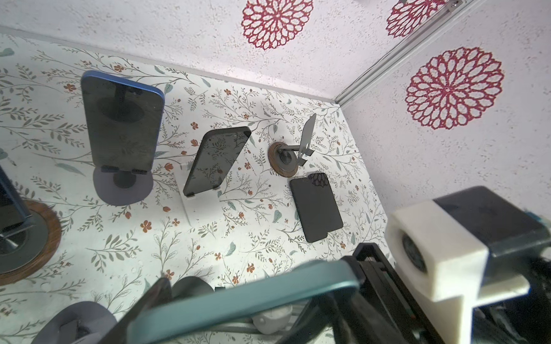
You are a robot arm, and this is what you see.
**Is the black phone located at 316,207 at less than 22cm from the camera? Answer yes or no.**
no

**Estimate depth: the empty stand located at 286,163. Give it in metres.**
~0.543m

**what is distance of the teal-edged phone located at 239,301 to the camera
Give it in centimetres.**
~5.6cm

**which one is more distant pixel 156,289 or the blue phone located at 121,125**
the blue phone located at 121,125

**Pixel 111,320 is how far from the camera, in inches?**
~10.0in

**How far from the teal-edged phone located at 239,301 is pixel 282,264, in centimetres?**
~41.2cm

